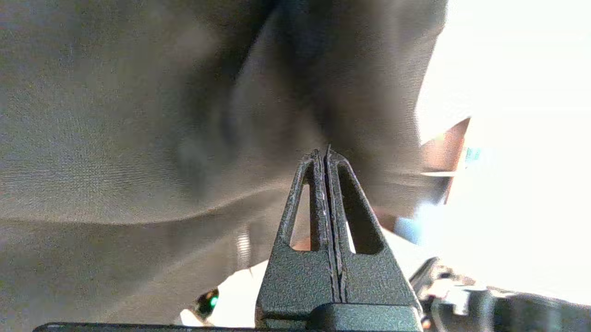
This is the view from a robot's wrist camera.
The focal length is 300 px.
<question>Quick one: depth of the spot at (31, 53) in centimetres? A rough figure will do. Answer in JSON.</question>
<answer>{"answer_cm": 9}</answer>
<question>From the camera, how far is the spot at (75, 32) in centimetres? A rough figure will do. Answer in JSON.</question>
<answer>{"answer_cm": 10}</answer>
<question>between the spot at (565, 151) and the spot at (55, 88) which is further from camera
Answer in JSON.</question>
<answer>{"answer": "spot at (565, 151)"}</answer>
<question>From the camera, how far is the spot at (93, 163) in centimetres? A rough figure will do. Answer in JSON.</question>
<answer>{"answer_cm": 12}</answer>
